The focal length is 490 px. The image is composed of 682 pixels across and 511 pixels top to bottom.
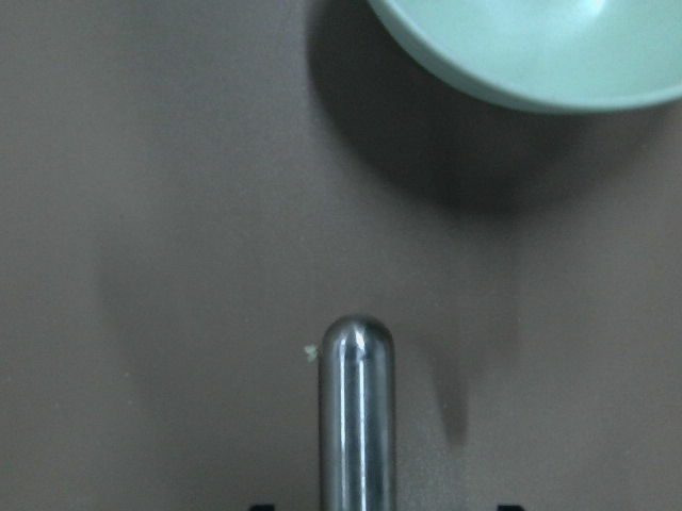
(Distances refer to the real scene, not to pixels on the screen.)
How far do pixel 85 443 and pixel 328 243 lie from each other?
11.3cm

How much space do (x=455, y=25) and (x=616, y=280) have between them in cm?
10.6

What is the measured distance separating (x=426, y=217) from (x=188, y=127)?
9.0 centimetres

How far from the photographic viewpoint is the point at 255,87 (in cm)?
17.3

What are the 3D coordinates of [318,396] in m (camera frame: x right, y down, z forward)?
(-0.009, 0.051, 0.177)

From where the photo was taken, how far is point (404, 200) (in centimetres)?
17.5

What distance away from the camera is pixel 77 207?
0.568 ft

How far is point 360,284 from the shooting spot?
176mm

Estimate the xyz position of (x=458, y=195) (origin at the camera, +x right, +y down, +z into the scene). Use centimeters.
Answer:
(4.1, -2.1, 17.6)

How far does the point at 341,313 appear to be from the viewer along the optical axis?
6.93 inches

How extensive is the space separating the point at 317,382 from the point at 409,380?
0.033 metres

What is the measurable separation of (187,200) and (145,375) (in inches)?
2.52

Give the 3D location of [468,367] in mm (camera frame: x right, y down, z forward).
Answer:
(45, 41, 177)

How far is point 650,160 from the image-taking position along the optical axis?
17.7 cm

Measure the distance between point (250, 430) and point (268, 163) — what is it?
0.096 m

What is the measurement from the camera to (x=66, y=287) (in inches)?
6.86

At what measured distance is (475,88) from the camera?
0.129 metres

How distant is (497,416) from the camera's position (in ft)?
0.585
